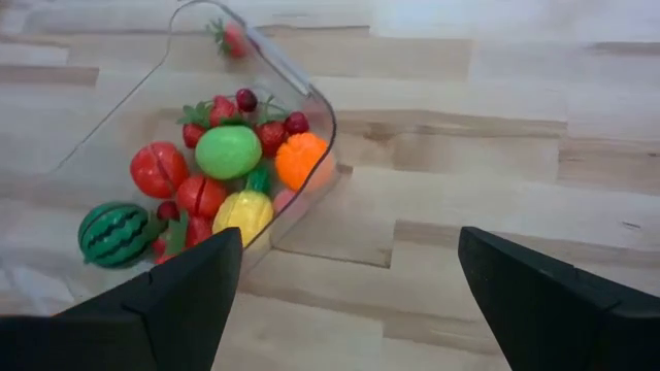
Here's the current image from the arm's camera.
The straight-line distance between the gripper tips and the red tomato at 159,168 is 25cm.
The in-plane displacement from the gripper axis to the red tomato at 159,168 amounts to 16cm to the left and 4cm down.
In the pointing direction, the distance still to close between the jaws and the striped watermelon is 16cm.
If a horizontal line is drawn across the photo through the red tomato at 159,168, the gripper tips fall below it.
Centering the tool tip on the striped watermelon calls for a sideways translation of 19cm to the left.
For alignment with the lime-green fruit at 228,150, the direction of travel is left.
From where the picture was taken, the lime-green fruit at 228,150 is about 28cm away.
